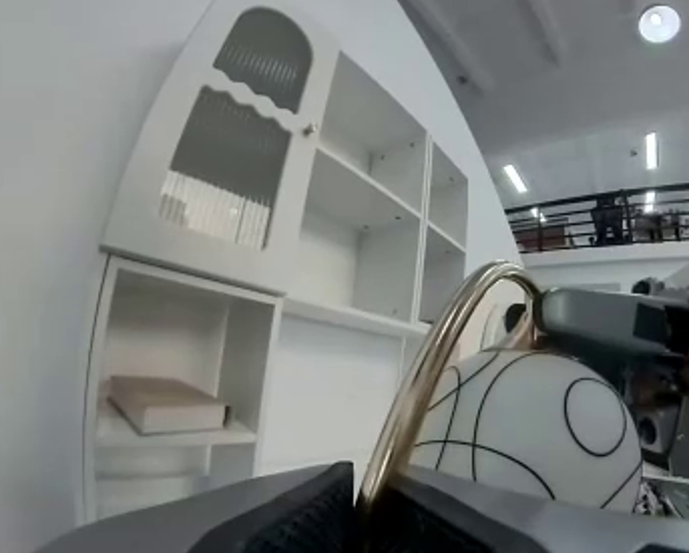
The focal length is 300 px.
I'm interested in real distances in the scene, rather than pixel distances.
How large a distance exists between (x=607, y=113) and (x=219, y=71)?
603.3 centimetres

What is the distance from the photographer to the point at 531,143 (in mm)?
4591

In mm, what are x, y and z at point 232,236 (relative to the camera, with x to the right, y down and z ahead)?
(-178, -66, 468)

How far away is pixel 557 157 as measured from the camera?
181.31 inches

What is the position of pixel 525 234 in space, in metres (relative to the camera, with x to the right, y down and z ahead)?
(2.841, -0.724, 4.364)

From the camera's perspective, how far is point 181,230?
16.35 inches

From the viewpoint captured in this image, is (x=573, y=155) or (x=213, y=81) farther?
(x=573, y=155)

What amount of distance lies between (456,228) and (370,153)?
41.3cm

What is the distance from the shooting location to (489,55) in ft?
13.242

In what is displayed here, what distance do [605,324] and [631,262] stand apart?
4494 mm

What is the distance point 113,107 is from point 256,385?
63.1cm

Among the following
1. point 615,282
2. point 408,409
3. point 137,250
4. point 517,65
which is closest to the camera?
point 408,409

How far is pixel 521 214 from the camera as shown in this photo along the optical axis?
178.93 inches

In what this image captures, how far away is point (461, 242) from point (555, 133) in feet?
16.795

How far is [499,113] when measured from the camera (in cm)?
452.9

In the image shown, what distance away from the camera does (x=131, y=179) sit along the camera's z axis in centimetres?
36.9

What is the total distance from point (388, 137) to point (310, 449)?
3.336ft

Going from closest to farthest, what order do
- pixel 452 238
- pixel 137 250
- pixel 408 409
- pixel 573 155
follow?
pixel 408 409, pixel 137 250, pixel 452 238, pixel 573 155

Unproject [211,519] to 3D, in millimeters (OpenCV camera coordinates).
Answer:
(-34, 59, 58)

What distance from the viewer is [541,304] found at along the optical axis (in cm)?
14.7

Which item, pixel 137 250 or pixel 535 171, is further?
pixel 535 171

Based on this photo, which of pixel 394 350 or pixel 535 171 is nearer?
pixel 394 350

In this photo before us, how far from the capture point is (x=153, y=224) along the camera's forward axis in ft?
1.271
